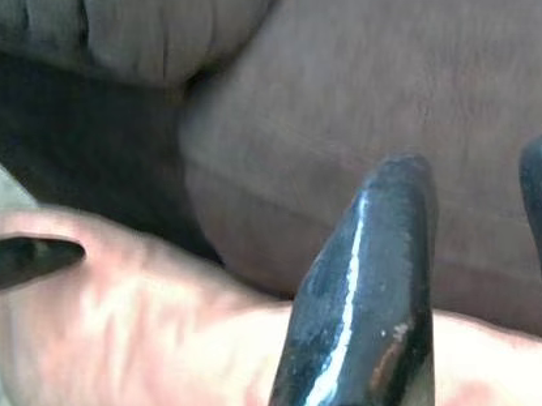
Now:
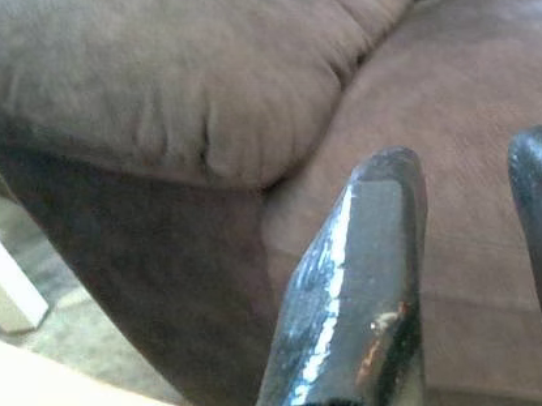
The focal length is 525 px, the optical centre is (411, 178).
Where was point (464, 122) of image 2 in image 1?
[440, 29]
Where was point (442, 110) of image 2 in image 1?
[415, 8]
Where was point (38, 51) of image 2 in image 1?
out of view
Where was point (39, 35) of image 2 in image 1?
out of view
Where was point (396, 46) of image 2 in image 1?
out of view
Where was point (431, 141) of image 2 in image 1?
[394, 49]
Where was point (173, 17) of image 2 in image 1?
out of view
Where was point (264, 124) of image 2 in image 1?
[170, 3]
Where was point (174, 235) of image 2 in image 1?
[78, 120]
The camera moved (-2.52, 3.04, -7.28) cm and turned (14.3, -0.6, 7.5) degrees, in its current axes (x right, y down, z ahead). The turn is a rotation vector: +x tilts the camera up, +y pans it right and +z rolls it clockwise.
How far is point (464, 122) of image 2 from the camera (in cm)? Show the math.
Same point in image 1: (440, 29)
Lens distortion: small
Corrected for the turn = (440, 29) rotated by (-14.3, 0.6, -7.5) degrees = (434, 161)
Parallax in y = 161 - 122 = 39 px
Pixels from centre = 161 - 178 = -17 px
Depth = (focal length * move down - pixels from centre * move ahead) / parallax = (525 * 3.04 - (-17) * (-7.28)) / 39 = (1596 - 123.76) / 39 = 1472.24 / 39 = 37.7 cm
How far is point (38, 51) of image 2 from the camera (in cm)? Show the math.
Same point in image 1: out of view, so can't triangulate
Estimated depth ≈ 30.5 cm
